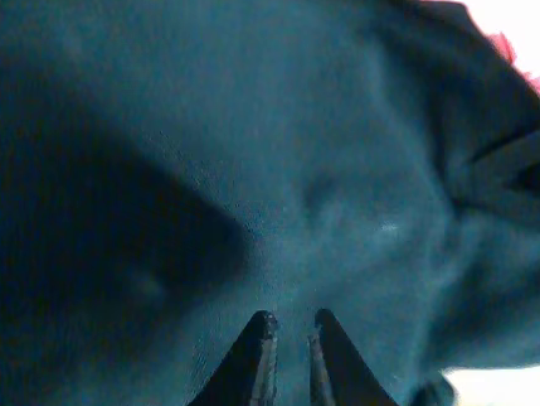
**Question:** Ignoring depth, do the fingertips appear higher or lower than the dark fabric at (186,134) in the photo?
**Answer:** In the photo, the fingertips appear lower than the dark fabric at (186,134).

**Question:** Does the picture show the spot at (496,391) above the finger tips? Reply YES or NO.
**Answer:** NO.

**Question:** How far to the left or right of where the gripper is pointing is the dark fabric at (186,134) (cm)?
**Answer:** Should be 4.1 centimeters left.

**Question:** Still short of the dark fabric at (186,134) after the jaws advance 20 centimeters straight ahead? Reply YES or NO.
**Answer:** NO

